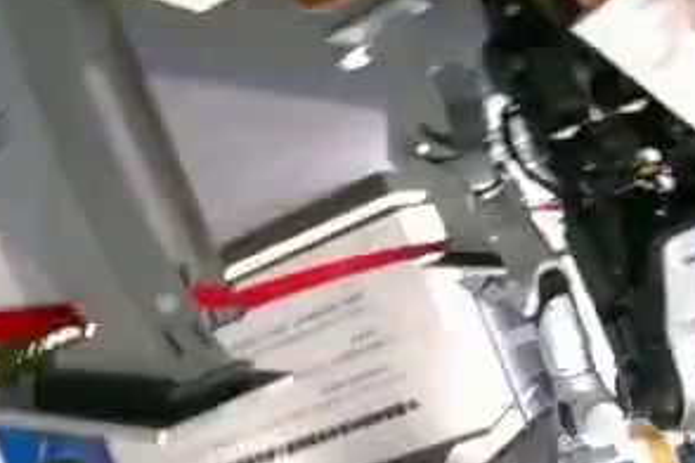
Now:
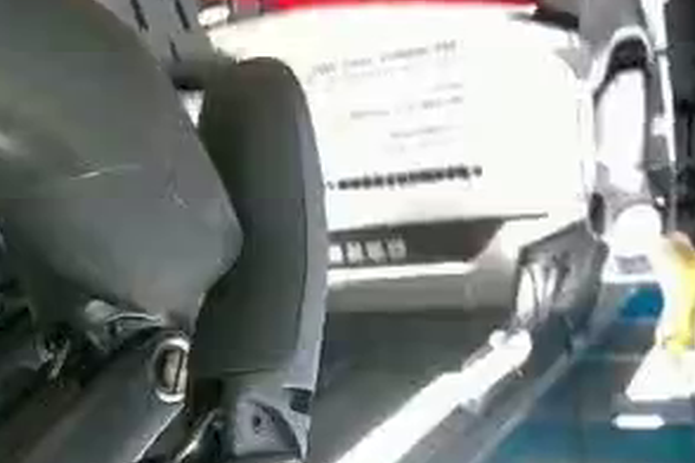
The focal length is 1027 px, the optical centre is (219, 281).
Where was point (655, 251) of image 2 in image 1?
[622, 439]
